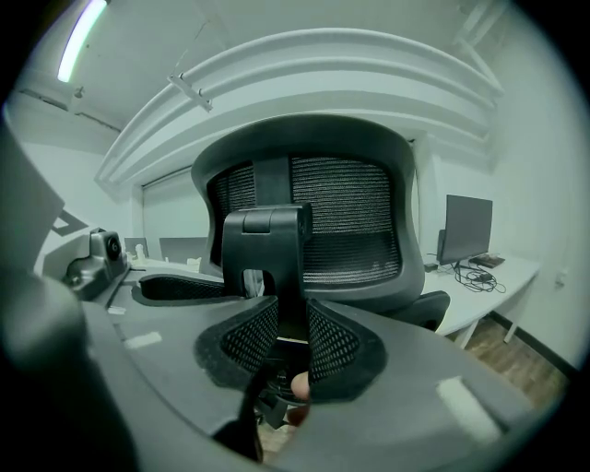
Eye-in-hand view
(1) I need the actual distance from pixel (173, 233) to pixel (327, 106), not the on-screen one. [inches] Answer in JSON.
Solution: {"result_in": 80.3}
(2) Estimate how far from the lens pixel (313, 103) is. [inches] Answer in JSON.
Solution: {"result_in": 31.6}
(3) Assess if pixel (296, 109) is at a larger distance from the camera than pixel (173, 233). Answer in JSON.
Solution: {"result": false}
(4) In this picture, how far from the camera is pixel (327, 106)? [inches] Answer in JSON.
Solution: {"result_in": 32.2}
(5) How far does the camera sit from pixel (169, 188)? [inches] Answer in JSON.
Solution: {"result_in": 52.0}
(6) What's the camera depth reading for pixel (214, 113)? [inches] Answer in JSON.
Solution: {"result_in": 31.8}
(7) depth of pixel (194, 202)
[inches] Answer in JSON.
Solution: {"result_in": 50.3}
